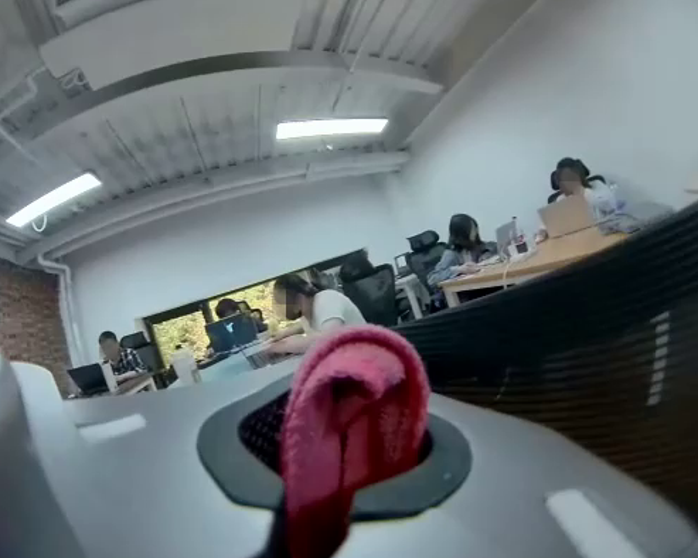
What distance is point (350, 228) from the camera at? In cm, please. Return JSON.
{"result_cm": 329.3}
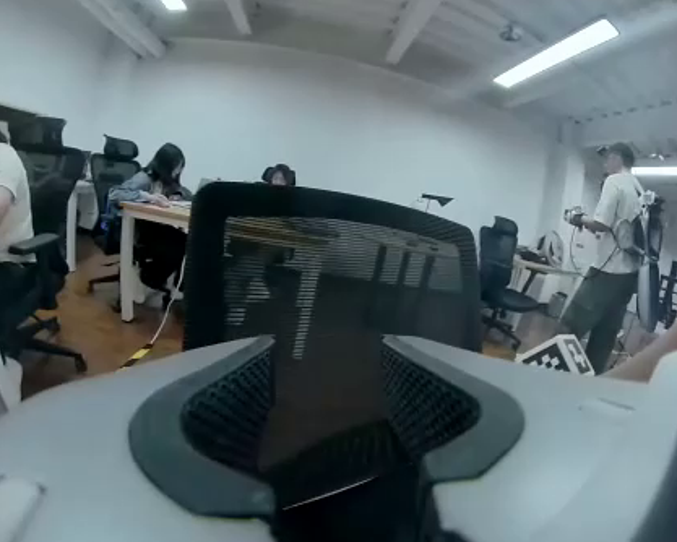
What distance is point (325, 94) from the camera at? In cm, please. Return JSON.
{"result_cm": 215.1}
